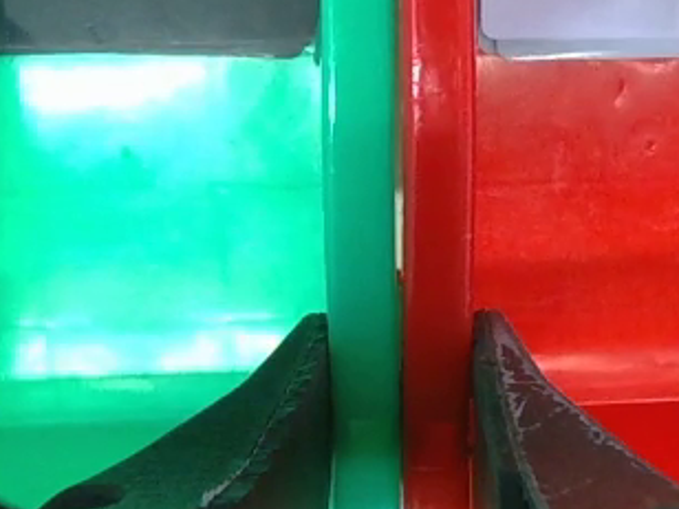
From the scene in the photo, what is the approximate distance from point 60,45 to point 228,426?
13.2 cm

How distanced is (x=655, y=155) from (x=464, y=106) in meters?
0.095

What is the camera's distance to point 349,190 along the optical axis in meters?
0.118

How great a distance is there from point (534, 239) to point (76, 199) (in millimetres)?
108

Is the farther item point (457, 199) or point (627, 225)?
point (627, 225)

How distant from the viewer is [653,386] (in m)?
0.202

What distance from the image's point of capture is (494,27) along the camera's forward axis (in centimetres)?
17.9

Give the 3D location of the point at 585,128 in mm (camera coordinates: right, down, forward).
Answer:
(57, -29, 191)

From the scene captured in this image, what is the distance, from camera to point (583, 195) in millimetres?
195

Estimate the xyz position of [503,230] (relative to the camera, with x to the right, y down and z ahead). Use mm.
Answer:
(38, -6, 197)

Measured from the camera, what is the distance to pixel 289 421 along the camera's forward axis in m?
0.095

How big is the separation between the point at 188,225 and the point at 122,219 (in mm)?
16

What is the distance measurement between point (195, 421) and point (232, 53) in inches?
4.65

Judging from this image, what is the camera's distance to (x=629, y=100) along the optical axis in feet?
0.618

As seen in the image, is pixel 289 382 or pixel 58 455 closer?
pixel 289 382

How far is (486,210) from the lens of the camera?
0.195 metres

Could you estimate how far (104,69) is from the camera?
0.200 meters

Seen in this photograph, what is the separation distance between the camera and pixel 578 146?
19.2 cm

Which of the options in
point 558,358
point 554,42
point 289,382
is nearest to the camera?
point 289,382

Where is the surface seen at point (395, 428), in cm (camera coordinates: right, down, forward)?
(0.9, 2.6, 13.0)

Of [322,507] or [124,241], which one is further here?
[124,241]

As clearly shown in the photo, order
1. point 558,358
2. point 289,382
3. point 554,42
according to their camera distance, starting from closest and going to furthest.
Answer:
point 289,382
point 554,42
point 558,358

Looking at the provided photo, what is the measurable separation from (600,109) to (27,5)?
0.131 meters
